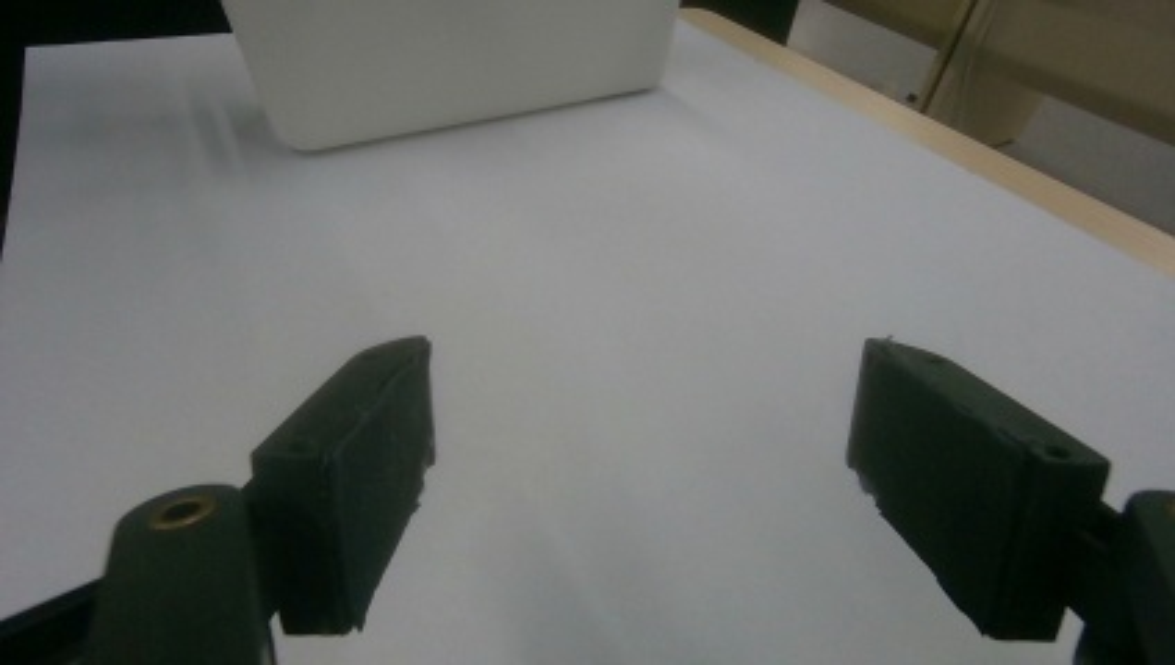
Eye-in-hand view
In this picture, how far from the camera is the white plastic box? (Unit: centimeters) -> ~31.1 centimetres
